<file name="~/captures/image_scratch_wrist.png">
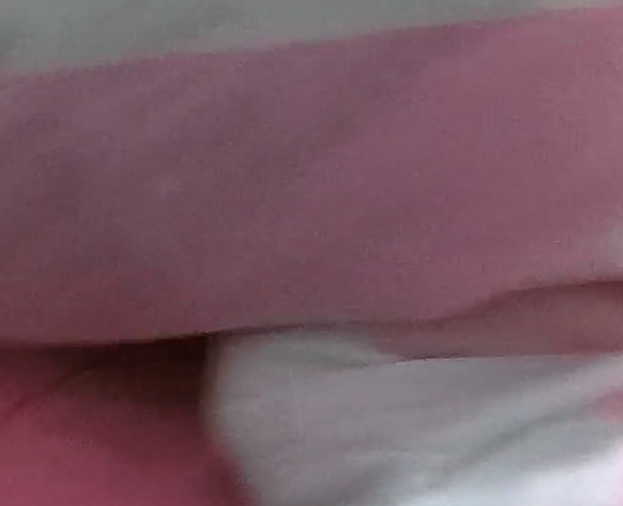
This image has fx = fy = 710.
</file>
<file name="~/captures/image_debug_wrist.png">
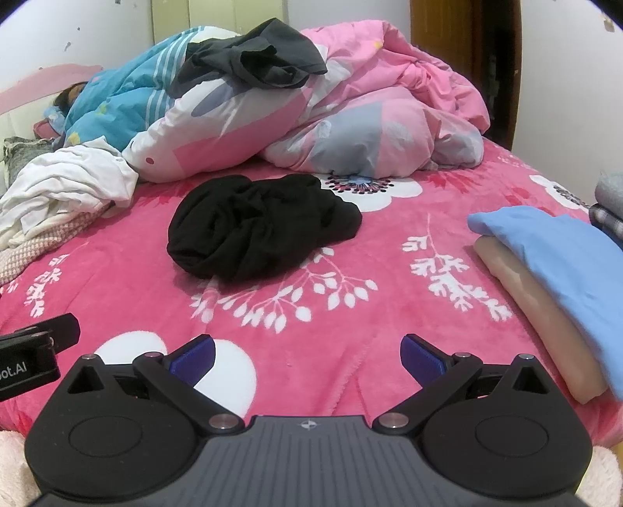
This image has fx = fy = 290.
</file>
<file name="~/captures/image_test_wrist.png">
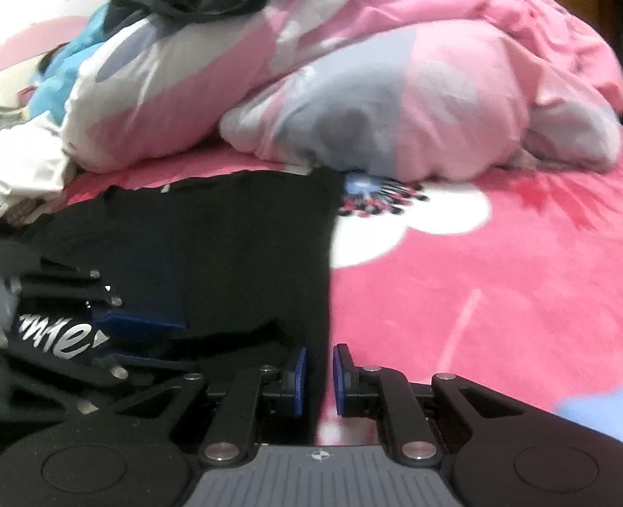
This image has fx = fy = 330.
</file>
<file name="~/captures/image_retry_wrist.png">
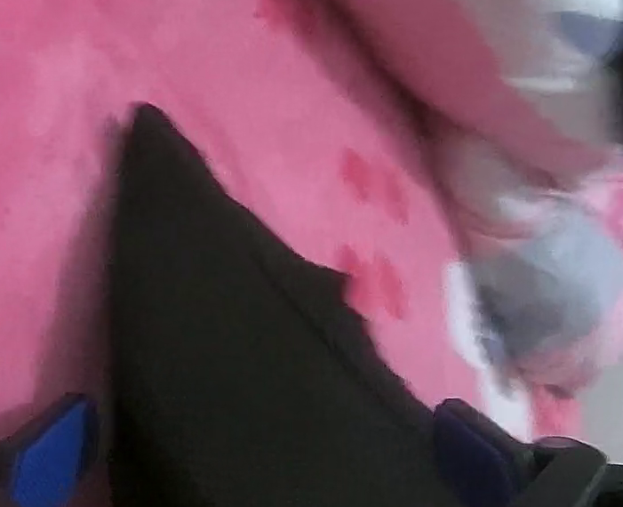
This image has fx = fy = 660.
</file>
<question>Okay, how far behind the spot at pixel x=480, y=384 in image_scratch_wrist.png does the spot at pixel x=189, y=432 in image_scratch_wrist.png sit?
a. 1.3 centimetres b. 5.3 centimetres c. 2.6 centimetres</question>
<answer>b.</answer>
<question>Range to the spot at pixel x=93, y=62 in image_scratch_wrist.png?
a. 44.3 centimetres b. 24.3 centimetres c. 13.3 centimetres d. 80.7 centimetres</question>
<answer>c.</answer>
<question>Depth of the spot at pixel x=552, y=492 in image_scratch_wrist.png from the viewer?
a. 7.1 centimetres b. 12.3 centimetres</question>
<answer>b.</answer>
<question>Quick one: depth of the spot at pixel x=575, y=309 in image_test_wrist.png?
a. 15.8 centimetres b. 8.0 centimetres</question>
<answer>a.</answer>
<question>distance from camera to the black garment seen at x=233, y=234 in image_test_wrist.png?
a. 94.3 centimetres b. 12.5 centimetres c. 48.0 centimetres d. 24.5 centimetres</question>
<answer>d.</answer>
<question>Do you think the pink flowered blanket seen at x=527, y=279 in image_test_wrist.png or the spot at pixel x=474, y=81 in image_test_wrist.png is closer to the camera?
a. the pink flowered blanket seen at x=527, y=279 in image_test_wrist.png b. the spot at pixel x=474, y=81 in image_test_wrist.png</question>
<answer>a.</answer>
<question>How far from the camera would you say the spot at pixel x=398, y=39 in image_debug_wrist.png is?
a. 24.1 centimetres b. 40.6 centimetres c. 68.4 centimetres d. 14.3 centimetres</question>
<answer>c.</answer>
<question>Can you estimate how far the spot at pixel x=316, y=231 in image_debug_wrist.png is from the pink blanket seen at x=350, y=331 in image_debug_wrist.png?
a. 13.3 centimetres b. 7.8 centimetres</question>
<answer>a.</answer>
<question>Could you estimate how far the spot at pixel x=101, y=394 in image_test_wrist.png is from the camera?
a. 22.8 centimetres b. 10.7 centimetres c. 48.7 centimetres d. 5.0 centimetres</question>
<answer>b.</answer>
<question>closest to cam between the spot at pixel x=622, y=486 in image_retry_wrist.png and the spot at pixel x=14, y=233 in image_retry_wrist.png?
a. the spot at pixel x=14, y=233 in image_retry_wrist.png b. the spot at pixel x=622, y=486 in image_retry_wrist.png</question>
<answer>b.</answer>
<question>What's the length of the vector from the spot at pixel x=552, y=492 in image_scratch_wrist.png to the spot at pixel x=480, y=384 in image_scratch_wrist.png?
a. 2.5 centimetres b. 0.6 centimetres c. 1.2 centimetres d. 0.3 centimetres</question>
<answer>a.</answer>
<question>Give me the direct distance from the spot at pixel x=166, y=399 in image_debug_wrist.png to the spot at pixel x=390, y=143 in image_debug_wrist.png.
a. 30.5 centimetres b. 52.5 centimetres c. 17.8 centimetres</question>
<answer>b.</answer>
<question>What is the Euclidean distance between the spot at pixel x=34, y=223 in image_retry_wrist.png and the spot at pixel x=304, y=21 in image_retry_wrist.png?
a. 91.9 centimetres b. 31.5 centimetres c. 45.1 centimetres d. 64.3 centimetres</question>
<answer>b.</answer>
